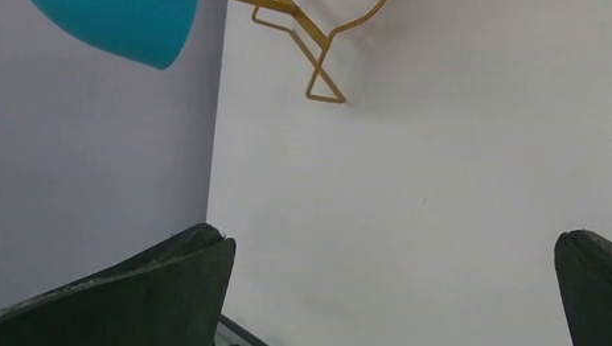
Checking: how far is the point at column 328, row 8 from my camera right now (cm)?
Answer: 60.4
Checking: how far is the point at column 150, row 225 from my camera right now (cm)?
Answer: 87.3
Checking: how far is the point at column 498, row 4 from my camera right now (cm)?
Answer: 40.0
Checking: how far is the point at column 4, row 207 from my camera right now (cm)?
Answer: 78.1
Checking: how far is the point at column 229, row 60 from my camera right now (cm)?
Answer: 82.2
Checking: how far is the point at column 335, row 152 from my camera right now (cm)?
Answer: 57.8
